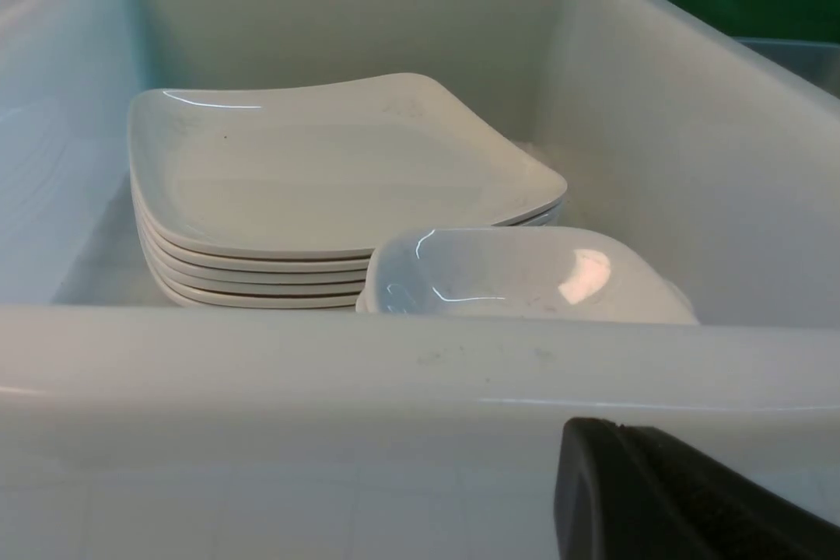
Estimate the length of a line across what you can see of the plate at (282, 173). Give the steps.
Physical span ≈ 23.9 cm
Edge pixels: (131, 182), (530, 156)
Span in pixels = √((530 - 131)² + (182 - 156)²) = 400 px
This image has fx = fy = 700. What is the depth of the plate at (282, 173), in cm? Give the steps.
Depth = focal length × physical span / span in pixels = 700 × 23.9 / 400 = 41.8 cm
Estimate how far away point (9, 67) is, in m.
0.354
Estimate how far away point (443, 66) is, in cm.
58.4
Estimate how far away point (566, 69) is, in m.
0.550
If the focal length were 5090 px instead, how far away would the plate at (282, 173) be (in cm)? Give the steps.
Depth = focal length × physical span / span in pixels = 5090 × 23.9 / 400 = 304.1 cm
